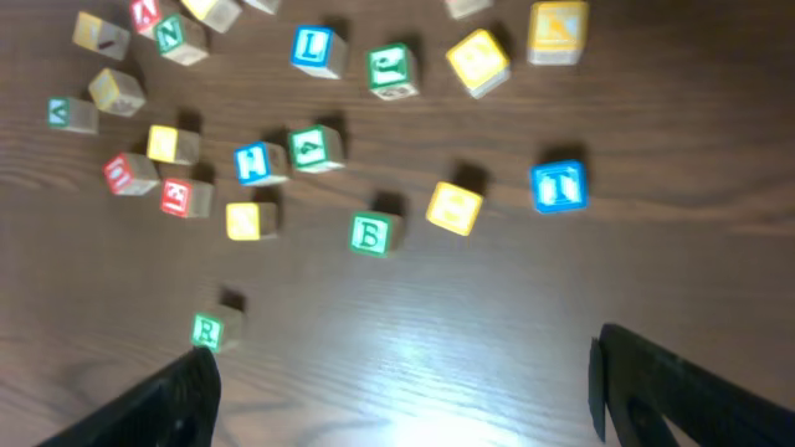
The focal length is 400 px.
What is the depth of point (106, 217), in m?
0.426
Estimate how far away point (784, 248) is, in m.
0.251
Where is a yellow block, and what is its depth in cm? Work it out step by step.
Location: (476, 56)
Edges: (456, 73), (497, 45)
Span in pixels = √((497 - 456)² + (73 - 45)²) = 50 px
Physical span ≈ 3.2 cm
Distance = focal length × physical span / span in pixels = 400 × 3.2 / 50 = 25.6 cm
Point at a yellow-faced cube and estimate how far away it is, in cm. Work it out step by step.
Location: (250, 216)
Edges: (227, 221), (276, 221)
Span in pixels = 276 - 227 = 49 px
Physical span ≈ 4.0 cm
Distance = focal length × physical span / span in pixels = 400 × 4.0 / 49 = 32.7 cm
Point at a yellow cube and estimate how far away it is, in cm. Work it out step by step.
Location: (454, 206)
Edges: (431, 199), (476, 217)
Span in pixels = √((476 - 431)² + (217 - 199)²) = 48 px
Physical span ≈ 3.4 cm
Distance = focal length × physical span / span in pixels = 400 × 3.4 / 48 = 28.3 cm
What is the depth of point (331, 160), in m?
0.315
